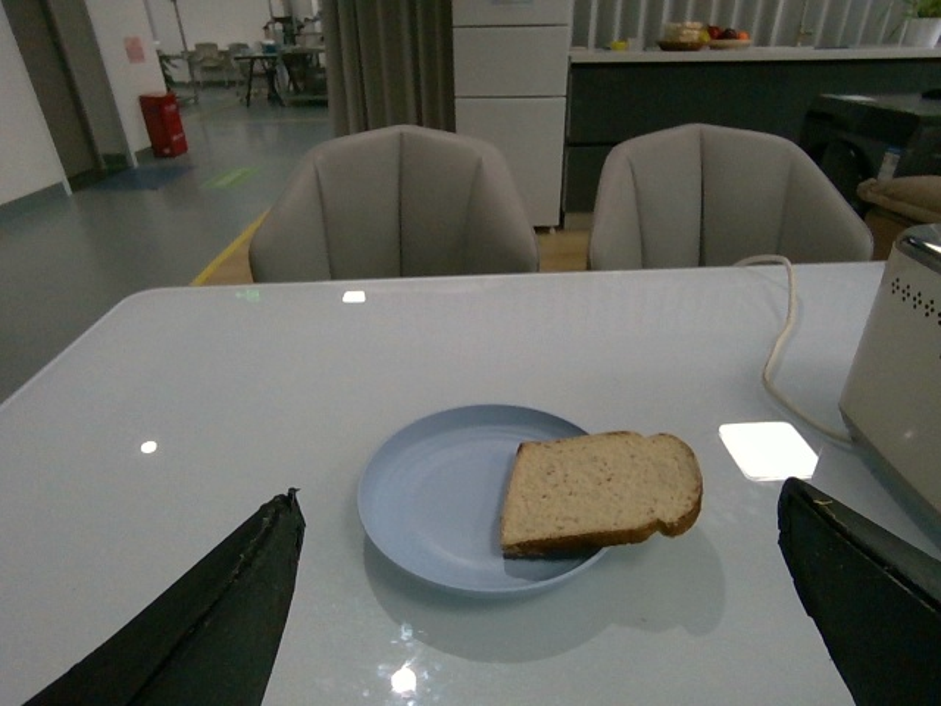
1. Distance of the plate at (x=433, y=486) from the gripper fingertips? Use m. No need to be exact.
0.38 m
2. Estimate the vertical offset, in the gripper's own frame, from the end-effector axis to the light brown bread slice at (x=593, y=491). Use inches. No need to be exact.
down: 8 in
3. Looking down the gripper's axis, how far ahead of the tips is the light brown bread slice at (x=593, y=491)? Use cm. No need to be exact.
23 cm
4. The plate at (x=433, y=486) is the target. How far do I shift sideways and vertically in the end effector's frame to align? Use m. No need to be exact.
left: 0.04 m / down: 0.25 m
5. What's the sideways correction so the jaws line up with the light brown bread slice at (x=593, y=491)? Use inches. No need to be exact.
right: 3 in
